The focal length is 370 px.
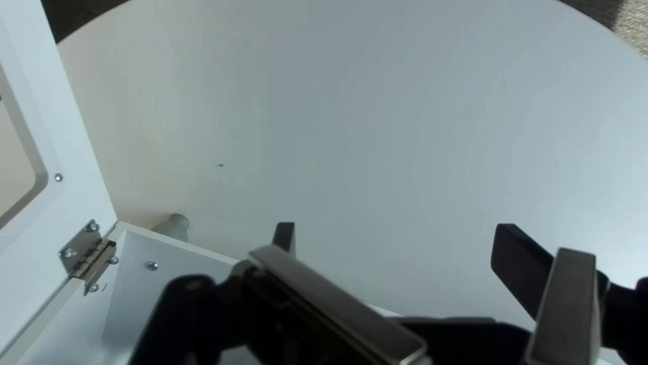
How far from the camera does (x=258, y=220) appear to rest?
1.361ft

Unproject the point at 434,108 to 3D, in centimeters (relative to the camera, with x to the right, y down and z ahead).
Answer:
(10.1, -7.2, 35.0)

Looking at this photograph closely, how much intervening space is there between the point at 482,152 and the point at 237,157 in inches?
9.70

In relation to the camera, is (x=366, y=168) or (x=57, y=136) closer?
(x=57, y=136)

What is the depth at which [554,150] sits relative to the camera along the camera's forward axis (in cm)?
36.6

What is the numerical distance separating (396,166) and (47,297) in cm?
30.7

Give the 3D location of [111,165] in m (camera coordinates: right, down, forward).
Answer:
(-0.223, -0.020, 0.386)

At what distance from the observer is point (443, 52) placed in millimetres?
326

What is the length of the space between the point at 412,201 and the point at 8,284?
13.24 inches

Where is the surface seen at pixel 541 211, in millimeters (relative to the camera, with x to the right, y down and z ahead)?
(232, 29, 402)

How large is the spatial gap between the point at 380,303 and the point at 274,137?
25.3 centimetres

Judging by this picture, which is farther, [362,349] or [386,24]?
[386,24]

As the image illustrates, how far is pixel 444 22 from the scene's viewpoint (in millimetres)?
314

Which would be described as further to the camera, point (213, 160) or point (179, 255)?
point (213, 160)

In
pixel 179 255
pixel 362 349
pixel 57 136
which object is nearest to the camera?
pixel 362 349

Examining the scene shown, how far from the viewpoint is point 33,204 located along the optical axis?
0.759ft

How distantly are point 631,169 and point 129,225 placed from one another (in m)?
0.49

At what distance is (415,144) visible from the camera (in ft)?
1.21

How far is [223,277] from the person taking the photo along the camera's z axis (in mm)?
356

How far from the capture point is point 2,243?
21.2cm

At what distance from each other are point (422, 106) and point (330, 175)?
0.11 metres

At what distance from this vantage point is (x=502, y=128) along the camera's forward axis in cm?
35.7

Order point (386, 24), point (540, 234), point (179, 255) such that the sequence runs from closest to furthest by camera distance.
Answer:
point (386, 24)
point (179, 255)
point (540, 234)
